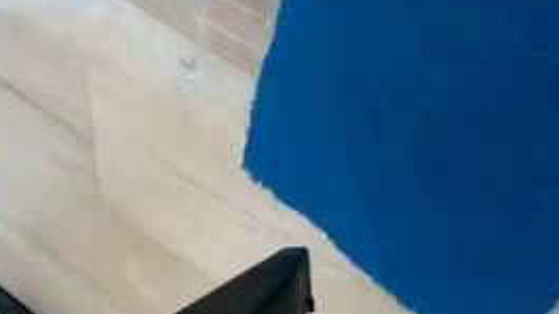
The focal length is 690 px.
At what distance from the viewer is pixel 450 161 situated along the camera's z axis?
0.346 ft

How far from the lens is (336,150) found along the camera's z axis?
121mm

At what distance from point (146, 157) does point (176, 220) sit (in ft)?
0.060

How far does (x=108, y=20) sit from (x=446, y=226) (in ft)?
0.309

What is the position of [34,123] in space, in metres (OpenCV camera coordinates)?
(-0.068, -0.010, 0.211)

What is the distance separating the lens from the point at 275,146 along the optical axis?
13.2 cm

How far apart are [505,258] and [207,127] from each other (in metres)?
0.077

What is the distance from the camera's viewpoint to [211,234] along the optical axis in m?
0.178

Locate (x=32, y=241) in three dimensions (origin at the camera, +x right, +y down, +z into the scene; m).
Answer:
(-0.082, 0.029, 0.252)

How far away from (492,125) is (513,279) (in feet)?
0.090

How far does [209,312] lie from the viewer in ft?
0.269

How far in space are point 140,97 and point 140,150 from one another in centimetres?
1.7

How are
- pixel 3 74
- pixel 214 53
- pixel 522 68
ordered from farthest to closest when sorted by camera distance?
pixel 3 74, pixel 214 53, pixel 522 68

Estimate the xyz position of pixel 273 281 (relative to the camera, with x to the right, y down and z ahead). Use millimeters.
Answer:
(0, 16, 90)

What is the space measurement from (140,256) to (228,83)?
8.1 cm

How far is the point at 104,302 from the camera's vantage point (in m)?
0.239

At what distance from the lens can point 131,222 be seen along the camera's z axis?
7.93 inches

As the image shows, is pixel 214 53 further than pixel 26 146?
No

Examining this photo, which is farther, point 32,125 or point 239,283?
point 32,125

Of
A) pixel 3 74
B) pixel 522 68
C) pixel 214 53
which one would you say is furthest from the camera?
pixel 3 74

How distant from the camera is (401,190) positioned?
115 millimetres

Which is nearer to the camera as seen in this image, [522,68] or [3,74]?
[522,68]

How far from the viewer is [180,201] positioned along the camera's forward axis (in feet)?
0.593
